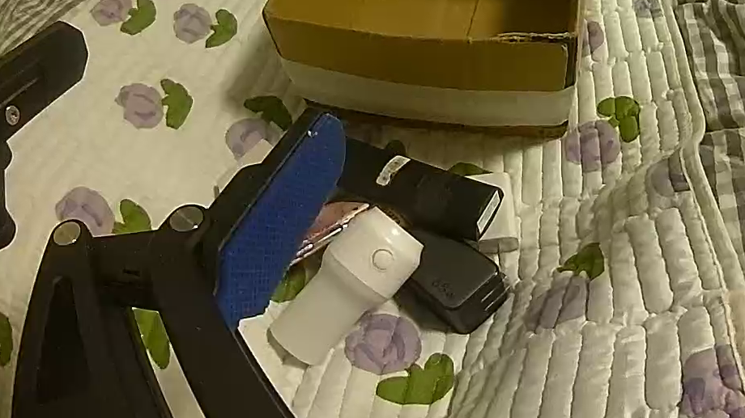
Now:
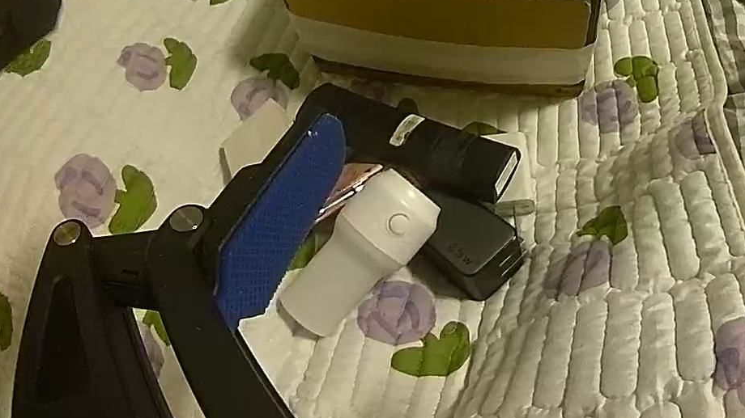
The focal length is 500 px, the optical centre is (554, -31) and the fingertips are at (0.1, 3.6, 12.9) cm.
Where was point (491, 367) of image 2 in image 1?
[472, 396]
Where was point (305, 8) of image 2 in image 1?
[296, 53]
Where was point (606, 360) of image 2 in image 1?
[578, 389]
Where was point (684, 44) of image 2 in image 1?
[665, 84]
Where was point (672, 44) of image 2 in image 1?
[654, 84]
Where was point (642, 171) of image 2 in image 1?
[620, 208]
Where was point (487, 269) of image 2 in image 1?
[469, 303]
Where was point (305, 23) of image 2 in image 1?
[296, 68]
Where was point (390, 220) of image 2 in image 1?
[374, 256]
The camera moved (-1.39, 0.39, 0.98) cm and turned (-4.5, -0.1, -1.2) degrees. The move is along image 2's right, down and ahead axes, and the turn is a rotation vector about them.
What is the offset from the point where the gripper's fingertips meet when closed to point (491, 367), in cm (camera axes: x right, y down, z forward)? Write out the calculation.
Match in image 1: (472, 396)
Lens distortion: too large to triangulate
Depth ~ 17.9 cm
Right of the camera ~ -3.0 cm
Down from the camera ~ 18.9 cm
From the fingertips = (right, down, depth) - fingertips = (-3.0, 18.9, 17.9) - (0.1, 3.6, 12.9) = (-3.1, 15.3, 5.0) cm
Between the fingers? no
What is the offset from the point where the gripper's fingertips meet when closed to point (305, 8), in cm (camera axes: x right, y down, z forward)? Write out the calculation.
Match in image 1: (296, 53)
Lens distortion: too large to triangulate
Depth ~ 30.9 cm
Right of the camera ~ -16.9 cm
Down from the camera ~ 2.7 cm
From the fingertips = (right, down, depth) - fingertips = (-16.9, 2.7, 30.9) - (0.1, 3.6, 12.9) = (-17.0, -0.9, 18.0) cm
Between the fingers? no
